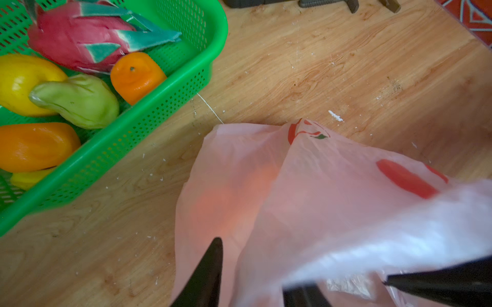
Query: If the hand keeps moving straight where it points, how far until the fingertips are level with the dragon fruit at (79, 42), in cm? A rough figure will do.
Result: Approximately 21 centimetres.
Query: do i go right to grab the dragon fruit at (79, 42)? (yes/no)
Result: No.
